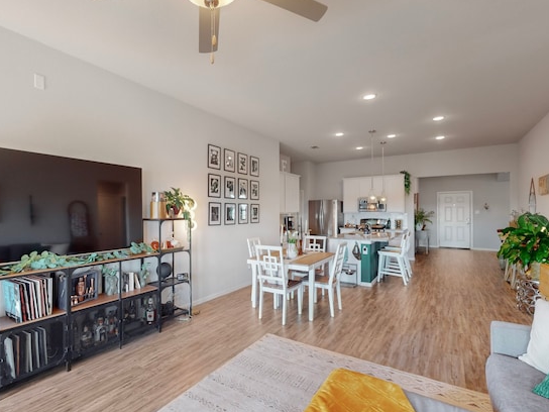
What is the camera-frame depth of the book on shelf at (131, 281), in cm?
312.1
